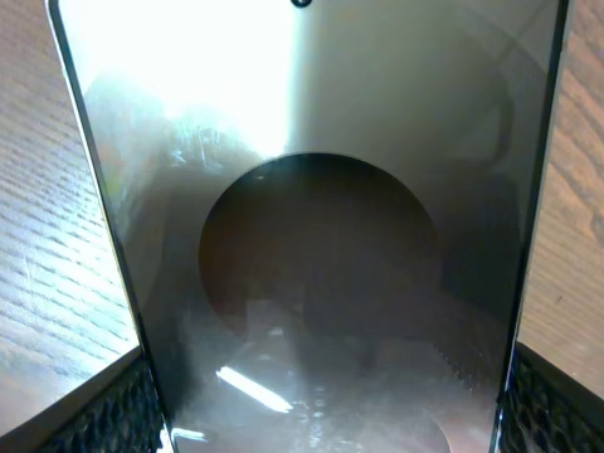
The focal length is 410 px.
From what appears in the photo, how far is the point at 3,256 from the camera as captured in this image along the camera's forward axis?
0.177m

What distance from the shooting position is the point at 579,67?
0.180 m

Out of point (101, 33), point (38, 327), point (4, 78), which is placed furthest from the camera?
point (38, 327)

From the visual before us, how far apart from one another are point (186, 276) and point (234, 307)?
0.011 meters

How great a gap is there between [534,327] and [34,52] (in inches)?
10.45

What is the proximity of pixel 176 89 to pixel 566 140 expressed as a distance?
19.4 centimetres

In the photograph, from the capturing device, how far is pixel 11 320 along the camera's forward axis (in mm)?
185

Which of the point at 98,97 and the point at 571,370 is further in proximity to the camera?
the point at 571,370

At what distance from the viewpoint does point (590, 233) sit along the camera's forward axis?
0.205 meters

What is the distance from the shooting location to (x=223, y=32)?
0.205 feet

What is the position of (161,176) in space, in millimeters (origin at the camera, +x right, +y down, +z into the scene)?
(-24, -9, 72)

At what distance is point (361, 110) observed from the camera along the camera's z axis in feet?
0.214

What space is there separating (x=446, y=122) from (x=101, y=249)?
16.2 cm

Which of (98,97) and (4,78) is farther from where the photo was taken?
(4,78)

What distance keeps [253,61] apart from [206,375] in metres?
0.064

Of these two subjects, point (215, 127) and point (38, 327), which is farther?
point (38, 327)

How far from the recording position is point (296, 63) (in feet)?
0.207

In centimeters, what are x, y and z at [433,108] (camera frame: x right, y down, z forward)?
(2.1, -1.9, 6.5)

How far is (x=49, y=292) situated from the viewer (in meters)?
0.184

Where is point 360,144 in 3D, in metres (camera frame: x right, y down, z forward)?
(0.010, -0.014, 0.067)

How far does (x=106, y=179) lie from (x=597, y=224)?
23.0 centimetres

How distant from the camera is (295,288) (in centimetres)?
7.9

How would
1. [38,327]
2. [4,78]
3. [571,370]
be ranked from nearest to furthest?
[4,78] → [38,327] → [571,370]
